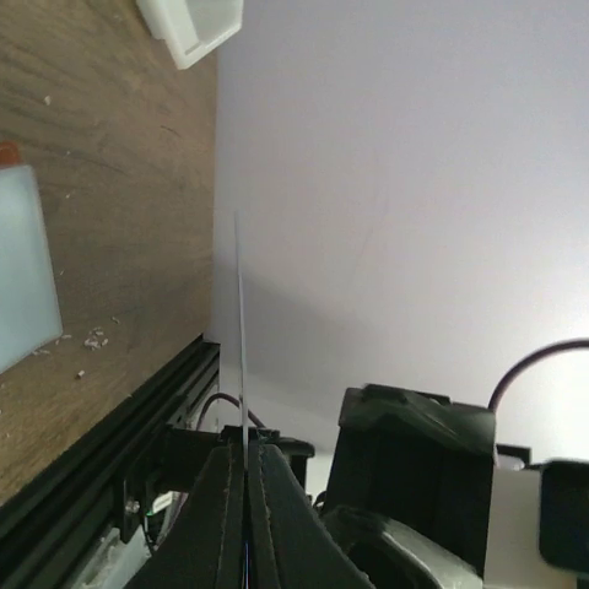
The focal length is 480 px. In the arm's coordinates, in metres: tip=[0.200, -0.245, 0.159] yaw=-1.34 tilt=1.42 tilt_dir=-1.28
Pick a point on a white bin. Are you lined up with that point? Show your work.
White bin: at (193, 27)
Going straight down, the gripper lands: left of the image
Gap right in the image ≈ 0.382 m
Gap up in the image ≈ 0.134 m
Image right, in the arm's axes = (cos(yaw), sin(yaw)) = (cos(-1.34), sin(-1.34)) = (0.229, -0.973)
Image up, in the arm's axes = (-sin(yaw), cos(yaw)) = (0.973, 0.229)
Move = gap right · image right + gap up · image up = 0.382 · (0.229, -0.973) + 0.134 · (0.973, 0.229) = (0.218, -0.341) m
Target = tip + move = (0.200, -0.245) + (0.218, -0.341) = (0.418, -0.586) m
Length of the move = √(0.218² + (-0.341)²) = 0.405 m
Lined up (within 0.02 m)? 0.405 ≥ 0.02, so no
